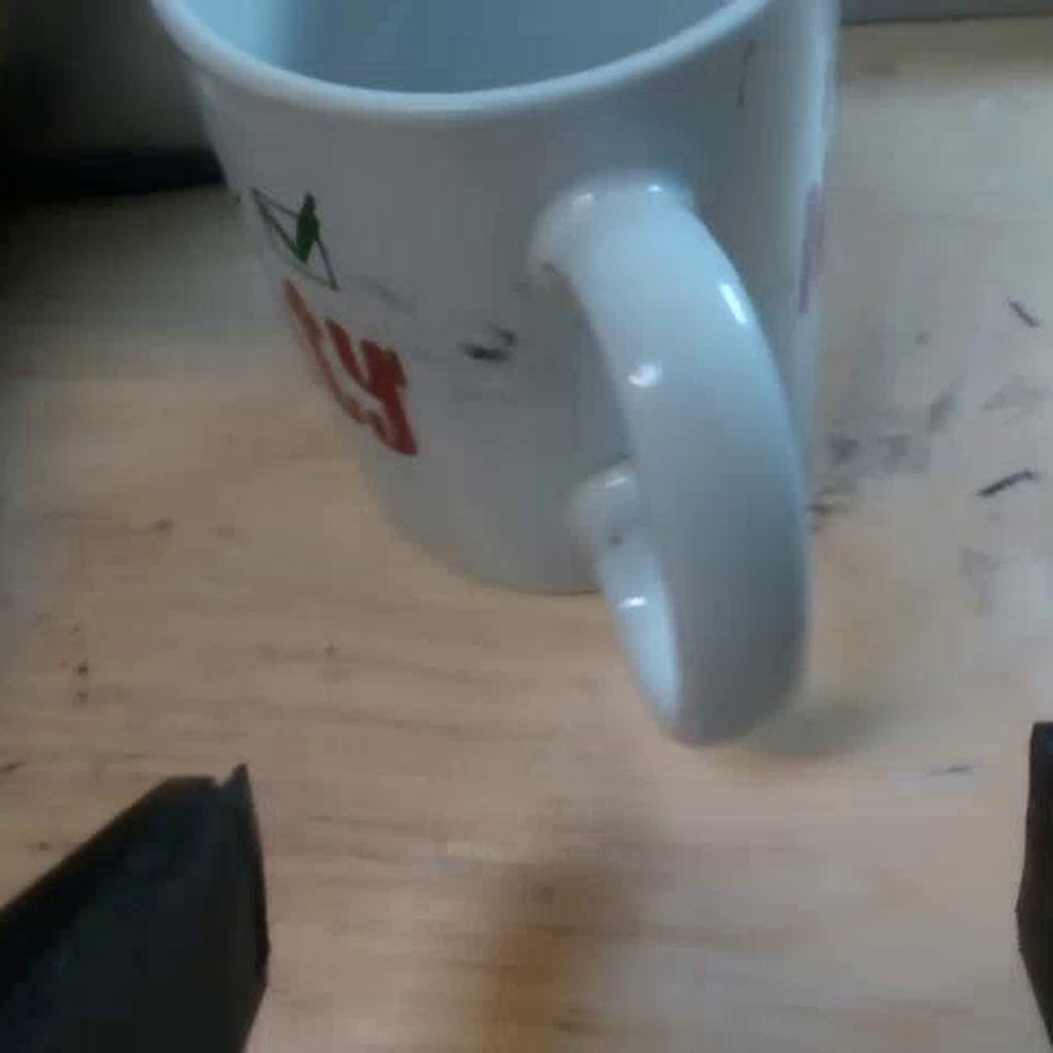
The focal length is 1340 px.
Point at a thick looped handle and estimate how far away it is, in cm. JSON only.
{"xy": [703, 472], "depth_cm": 13.0}
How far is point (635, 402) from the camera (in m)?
0.131
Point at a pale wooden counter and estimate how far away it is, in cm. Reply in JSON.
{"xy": [325, 725], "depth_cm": 20.6}
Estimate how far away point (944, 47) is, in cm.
28.4
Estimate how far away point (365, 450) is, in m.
0.200
